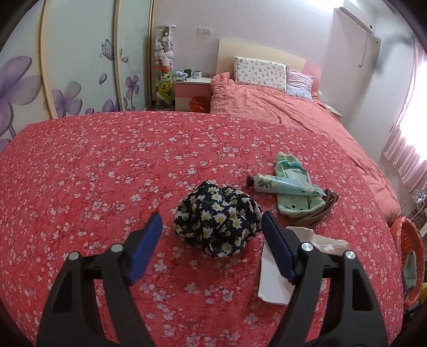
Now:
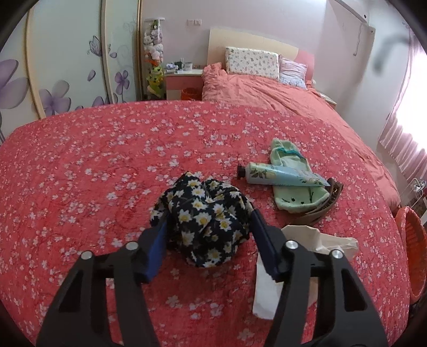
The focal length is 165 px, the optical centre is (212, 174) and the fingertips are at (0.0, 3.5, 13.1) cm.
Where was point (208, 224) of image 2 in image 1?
[223, 222]
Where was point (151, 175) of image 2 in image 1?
[172, 181]
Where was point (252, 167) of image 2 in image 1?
[259, 177]
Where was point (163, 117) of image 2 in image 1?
[179, 128]
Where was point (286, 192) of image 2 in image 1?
[288, 199]
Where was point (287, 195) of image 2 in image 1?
[288, 202]
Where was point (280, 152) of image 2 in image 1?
[284, 165]
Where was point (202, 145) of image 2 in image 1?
[215, 156]
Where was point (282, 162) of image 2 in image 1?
[285, 174]
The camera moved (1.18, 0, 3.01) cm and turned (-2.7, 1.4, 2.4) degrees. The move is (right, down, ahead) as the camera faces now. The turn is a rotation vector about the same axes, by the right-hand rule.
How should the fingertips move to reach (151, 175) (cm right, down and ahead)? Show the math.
Match in image 1: (172, 181)
Lens distortion: too large to triangulate
Depth ≈ 17.7 cm
Right of the camera ≈ -6.9 cm
Down from the camera ≈ 0.1 cm
From the fingertips = (right, down, depth) - fingertips = (-6.9, 0.1, 17.7) - (0.0, 3.5, 13.1) = (-6.9, -3.4, 4.6) cm
Between the fingers? no
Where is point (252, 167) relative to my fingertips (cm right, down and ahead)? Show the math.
Match in image 1: (259, 177)
Lens distortion: small
Corrected for the turn = (259, 177) rotated by (2.7, -1.4, -2.4) degrees = (255, 167)
Shift in x = 255 - 252 = 3 px, too small to triangulate
Depth ≈ 16.9 cm
Right of the camera = (x - centre x) · depth / focal length = (252 - 212) · 16.9 / 165 = 4.1 cm
Down from the camera = (y - centre y) · depth / focal length = (167 - 174) · 16.9 / 165 = -0.7 cm
From the fingertips = (right, down, depth) - fingertips = (4.1, -0.7, 16.9) - (0.0, 3.5, 13.1) = (4.1, -4.2, 3.8) cm
Between the fingers? no
